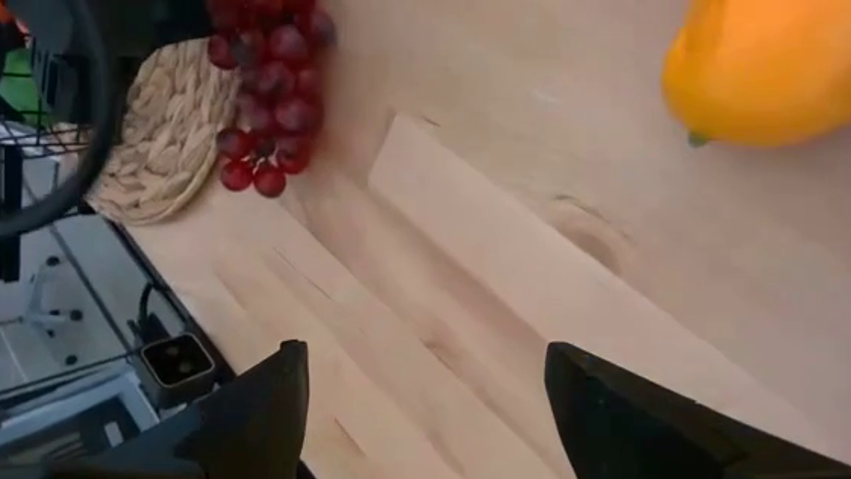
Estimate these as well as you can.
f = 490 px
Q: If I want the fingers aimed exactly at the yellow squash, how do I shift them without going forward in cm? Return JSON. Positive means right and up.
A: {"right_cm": 8.3, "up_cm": 6.3}
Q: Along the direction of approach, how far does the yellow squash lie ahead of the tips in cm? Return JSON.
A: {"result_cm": 3.3}
